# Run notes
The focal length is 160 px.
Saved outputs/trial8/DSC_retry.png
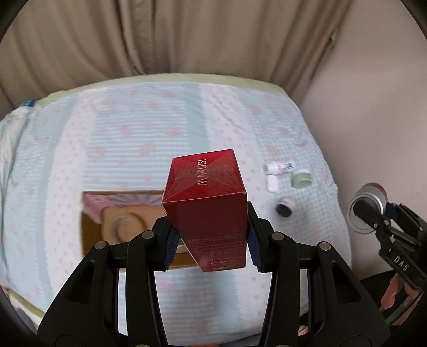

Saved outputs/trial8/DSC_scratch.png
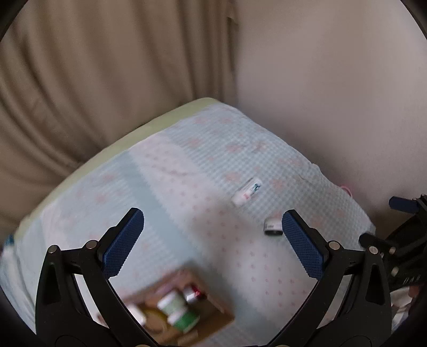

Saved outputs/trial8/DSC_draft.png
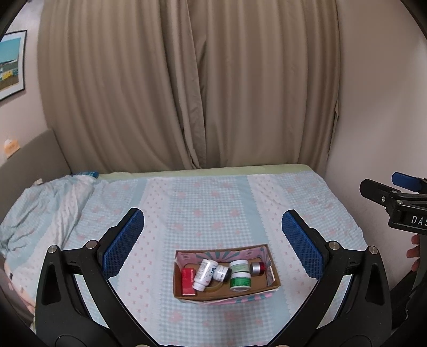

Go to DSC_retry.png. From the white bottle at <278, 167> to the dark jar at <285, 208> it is 13 cm.
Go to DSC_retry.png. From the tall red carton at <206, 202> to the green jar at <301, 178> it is 51 cm.
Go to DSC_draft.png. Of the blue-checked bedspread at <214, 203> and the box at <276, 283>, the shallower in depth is the box.
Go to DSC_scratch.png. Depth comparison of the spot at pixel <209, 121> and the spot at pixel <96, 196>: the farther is the spot at pixel <209, 121>.
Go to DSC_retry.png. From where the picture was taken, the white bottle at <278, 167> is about 50 cm away.
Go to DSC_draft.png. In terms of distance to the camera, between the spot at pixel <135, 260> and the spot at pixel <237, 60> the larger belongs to the spot at pixel <237, 60>.
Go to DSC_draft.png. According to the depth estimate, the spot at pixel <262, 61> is 72 cm from the camera.
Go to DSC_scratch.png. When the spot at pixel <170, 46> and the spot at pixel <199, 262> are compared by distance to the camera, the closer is the spot at pixel <199, 262>.
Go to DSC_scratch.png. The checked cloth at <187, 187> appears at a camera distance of 52 cm.
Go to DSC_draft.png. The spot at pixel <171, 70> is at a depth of 75 cm.
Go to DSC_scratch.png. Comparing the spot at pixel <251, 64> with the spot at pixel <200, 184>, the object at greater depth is the spot at pixel <251, 64>.
